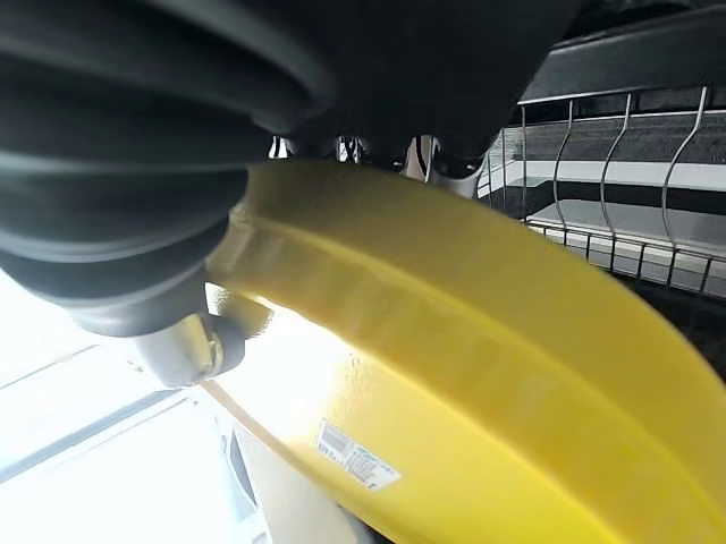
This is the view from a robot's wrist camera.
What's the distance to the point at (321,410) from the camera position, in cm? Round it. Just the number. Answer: 19
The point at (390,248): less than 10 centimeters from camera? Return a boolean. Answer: True
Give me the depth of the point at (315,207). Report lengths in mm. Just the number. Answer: 85
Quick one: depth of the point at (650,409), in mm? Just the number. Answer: 70
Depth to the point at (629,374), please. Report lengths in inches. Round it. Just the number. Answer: 3
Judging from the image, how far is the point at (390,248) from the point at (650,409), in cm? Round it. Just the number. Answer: 6
